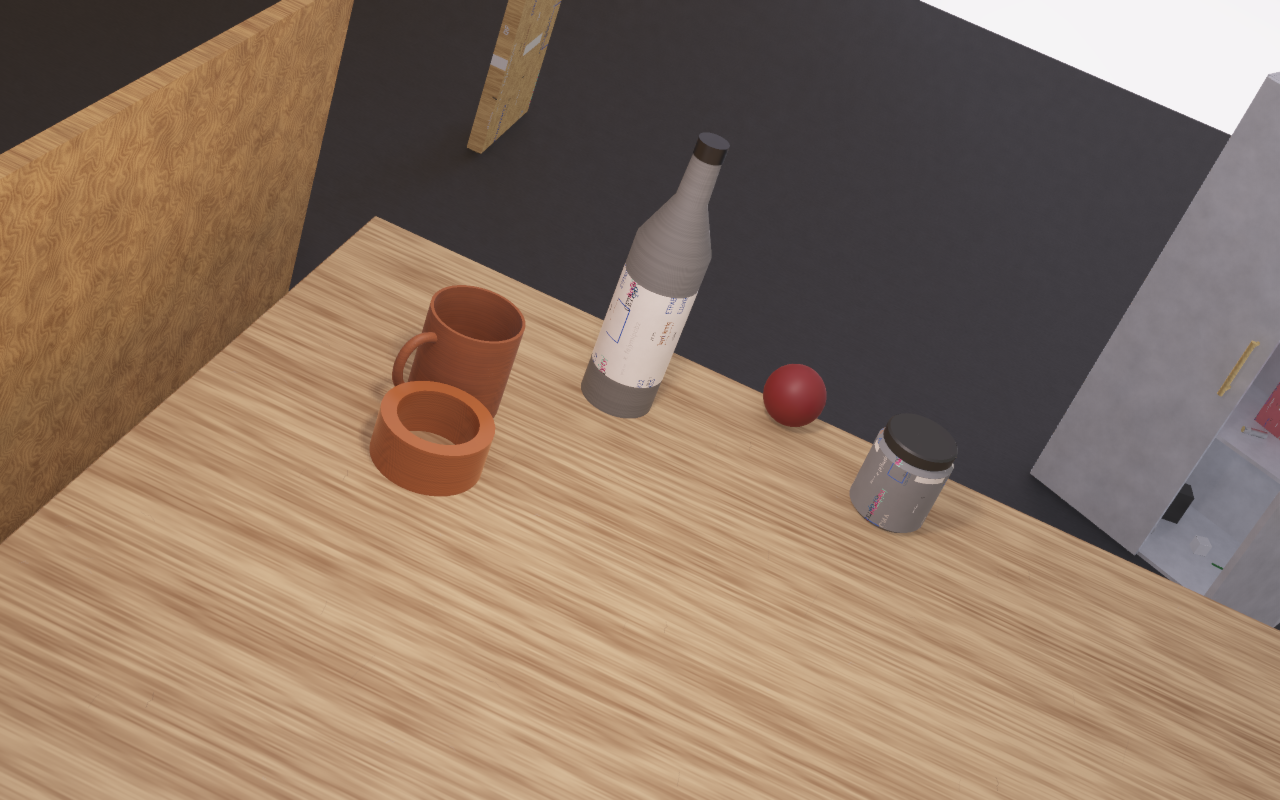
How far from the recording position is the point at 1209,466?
131.29 inches

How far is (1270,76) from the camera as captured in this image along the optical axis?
9.099ft

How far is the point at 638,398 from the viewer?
1557 mm

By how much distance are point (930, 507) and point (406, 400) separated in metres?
0.530

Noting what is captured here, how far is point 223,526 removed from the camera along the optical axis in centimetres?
127.1

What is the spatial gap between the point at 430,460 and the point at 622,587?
20.1 cm

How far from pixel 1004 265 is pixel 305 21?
285.5 cm

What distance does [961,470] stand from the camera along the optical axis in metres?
3.222

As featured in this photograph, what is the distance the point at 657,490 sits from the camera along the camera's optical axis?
1492mm

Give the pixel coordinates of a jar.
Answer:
(903, 473)

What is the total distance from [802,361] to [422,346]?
78.49 inches

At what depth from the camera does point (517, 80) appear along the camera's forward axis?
3667mm

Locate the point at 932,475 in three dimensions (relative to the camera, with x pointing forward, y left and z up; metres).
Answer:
(1.513, -0.284, -0.073)

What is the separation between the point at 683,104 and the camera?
424.1cm

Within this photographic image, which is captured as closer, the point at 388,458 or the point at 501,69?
the point at 388,458

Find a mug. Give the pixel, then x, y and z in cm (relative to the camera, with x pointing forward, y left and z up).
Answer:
(463, 353), at (142.3, 16.1, 4.2)

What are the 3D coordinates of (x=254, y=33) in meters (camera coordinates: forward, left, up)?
(1.425, 0.353, 0.335)

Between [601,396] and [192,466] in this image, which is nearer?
[192,466]

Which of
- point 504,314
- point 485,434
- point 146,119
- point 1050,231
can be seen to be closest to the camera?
point 146,119
